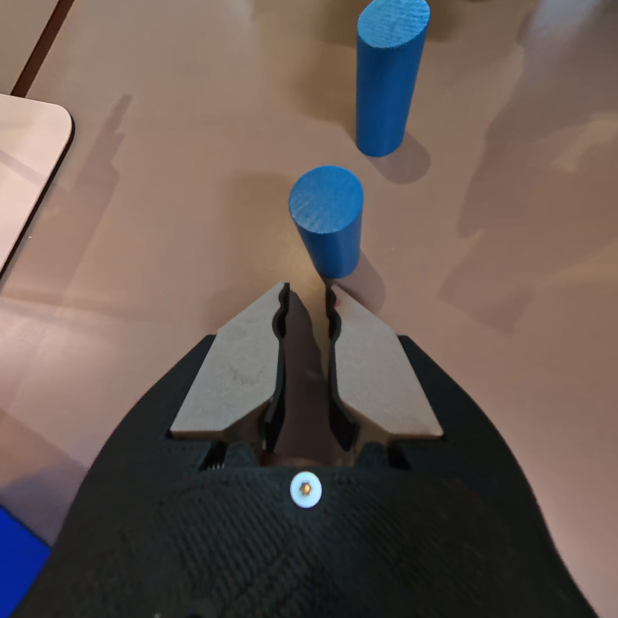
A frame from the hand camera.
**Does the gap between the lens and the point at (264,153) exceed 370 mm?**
No.

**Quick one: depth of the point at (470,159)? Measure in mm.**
Estimated at 155 mm.

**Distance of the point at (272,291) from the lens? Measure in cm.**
Roughly 12.2 cm.

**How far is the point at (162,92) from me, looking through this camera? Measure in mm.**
208 mm or so.

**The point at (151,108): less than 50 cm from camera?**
Yes.

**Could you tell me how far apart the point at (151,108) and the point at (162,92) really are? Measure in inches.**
0.6 in or so.

